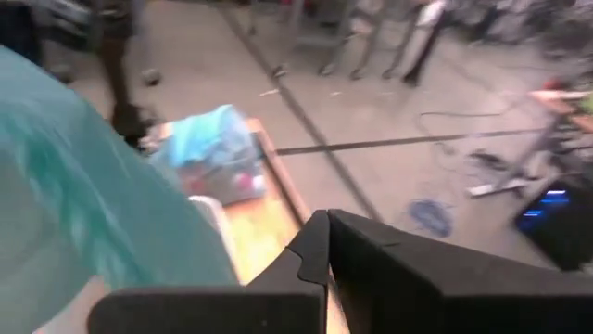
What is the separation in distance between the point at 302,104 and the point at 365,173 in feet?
3.220

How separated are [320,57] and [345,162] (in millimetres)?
1978

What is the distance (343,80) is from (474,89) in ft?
7.268

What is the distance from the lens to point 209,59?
3101mm

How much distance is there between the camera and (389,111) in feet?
10.431

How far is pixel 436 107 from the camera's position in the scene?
3538mm

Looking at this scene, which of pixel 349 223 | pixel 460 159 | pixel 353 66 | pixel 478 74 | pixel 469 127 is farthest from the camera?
pixel 478 74

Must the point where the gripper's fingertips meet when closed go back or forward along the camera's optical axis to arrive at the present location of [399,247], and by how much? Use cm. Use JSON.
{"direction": "back", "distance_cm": 4.4}

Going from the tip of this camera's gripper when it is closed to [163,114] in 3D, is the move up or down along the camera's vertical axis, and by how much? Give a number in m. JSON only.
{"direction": "up", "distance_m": 0.428}

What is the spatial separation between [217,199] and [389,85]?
3.392 m

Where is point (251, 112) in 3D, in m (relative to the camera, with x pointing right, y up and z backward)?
(-0.393, 0.478, -2.561)

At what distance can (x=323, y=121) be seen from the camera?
2731mm

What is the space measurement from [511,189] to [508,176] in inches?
7.66

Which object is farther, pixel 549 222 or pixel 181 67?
pixel 181 67

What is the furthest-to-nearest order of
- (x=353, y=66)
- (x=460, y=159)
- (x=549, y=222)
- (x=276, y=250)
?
(x=353, y=66) → (x=460, y=159) → (x=549, y=222) → (x=276, y=250)

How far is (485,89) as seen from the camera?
4.407 meters

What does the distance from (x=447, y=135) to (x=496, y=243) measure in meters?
1.324

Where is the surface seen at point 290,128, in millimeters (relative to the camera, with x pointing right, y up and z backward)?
(-60, 338, -2523)

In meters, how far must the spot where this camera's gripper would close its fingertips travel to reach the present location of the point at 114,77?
0.681

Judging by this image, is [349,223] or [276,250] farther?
[276,250]

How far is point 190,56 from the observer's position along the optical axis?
305.6cm

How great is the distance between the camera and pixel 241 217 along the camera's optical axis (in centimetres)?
76.5

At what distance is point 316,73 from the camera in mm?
3448

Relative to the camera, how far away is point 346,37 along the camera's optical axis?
3446mm

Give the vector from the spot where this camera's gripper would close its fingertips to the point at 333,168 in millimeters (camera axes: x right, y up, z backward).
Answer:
(257, 22, -2159)

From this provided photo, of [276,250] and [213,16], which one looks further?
[213,16]

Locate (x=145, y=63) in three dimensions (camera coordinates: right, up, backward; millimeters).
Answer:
(-1350, 936, -2653)
